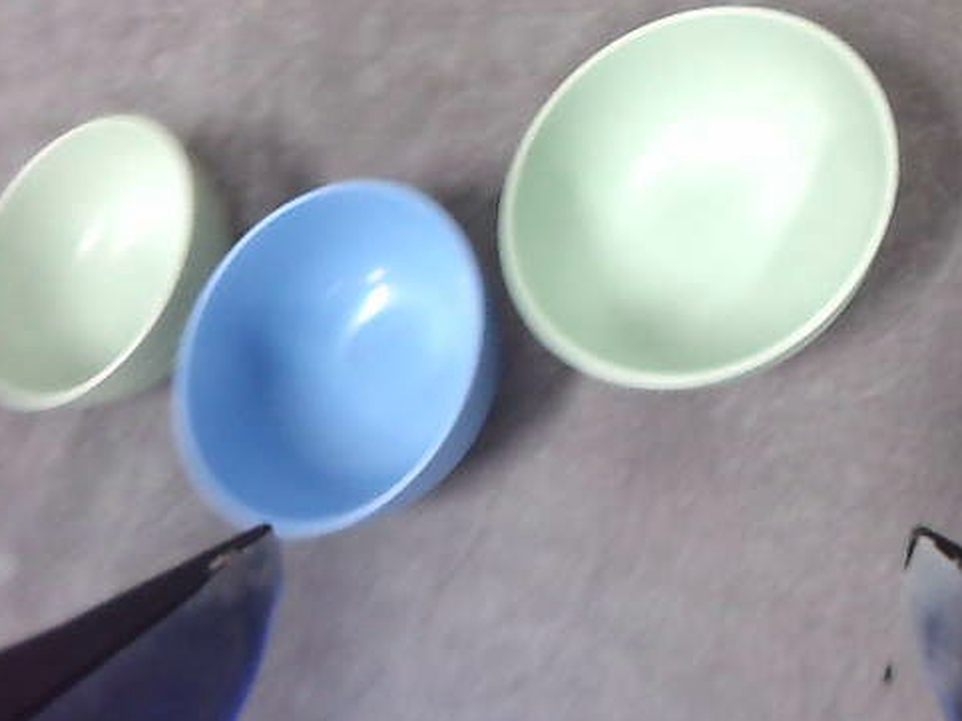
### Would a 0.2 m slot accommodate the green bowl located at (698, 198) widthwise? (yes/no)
Yes

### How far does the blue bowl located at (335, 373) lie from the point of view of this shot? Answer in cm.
Roughly 40.9 cm from the viewpoint.

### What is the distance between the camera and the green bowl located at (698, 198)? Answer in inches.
That's 14.0 in.

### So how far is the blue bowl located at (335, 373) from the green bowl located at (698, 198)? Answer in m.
Estimated: 0.182 m.

